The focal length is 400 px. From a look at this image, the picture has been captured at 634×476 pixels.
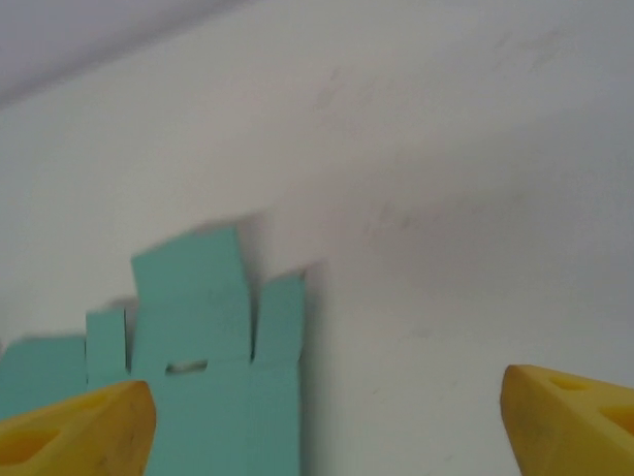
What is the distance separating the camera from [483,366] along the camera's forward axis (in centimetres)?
20.3

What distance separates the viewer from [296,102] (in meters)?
0.32

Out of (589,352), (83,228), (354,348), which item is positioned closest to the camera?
(589,352)

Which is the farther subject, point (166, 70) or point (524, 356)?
point (166, 70)

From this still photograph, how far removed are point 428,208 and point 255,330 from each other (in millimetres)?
132

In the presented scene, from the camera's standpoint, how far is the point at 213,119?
349 millimetres

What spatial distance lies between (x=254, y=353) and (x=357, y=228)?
10.1cm

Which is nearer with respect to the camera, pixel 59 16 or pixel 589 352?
pixel 589 352

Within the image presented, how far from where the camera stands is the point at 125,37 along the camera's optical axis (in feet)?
1.40

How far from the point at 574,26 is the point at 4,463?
344 mm

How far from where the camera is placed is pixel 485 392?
0.650ft

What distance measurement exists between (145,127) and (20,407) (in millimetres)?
251

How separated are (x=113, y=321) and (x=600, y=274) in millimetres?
306

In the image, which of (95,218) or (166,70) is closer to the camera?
(95,218)

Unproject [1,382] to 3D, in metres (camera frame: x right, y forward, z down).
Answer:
(-0.245, 0.309, 0.113)

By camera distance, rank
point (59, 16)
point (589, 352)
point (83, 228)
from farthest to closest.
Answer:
point (59, 16) > point (83, 228) > point (589, 352)

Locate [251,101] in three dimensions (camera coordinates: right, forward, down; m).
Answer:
(-0.056, 0.341, -0.116)

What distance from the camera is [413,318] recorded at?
0.23 meters

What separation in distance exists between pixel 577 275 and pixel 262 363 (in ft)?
0.59

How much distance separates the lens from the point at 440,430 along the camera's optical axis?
0.652 ft

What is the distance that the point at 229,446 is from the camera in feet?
0.76

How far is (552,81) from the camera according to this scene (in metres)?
0.25

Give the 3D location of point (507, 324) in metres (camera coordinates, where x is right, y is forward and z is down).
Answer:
(0.098, 0.207, 0.045)
